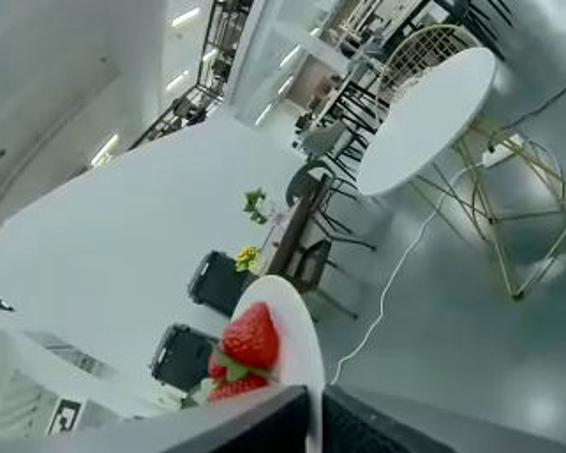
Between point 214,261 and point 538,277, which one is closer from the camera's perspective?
point 538,277

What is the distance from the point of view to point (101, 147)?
554.0 cm

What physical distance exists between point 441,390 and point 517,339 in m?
0.34

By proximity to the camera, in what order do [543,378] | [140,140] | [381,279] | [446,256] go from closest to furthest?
[543,378], [446,256], [381,279], [140,140]

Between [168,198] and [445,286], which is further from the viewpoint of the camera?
[168,198]

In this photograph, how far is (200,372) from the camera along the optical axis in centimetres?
221.2

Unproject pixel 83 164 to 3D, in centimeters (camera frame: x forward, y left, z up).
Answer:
(526.7, 433.9, 142.7)

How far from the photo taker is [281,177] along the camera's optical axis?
3991 millimetres

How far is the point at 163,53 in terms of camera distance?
5.03m

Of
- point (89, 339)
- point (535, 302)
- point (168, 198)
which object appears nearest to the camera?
point (535, 302)

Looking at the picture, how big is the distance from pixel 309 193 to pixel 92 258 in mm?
2627

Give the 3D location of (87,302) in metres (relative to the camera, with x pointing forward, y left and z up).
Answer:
(2.695, 2.272, -0.795)

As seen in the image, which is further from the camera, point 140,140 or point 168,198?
point 140,140

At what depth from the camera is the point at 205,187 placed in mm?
3602

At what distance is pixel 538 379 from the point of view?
0.47 meters

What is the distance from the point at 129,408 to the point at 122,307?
3.838 feet

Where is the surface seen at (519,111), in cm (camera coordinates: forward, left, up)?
(107.6, -123.1, 66.8)

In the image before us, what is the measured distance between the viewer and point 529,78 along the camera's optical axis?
1.10m

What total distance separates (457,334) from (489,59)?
91.3 cm

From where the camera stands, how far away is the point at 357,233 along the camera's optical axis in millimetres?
2252

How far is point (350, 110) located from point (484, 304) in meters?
2.82

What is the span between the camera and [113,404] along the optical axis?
186.9cm

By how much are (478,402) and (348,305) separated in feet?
3.79
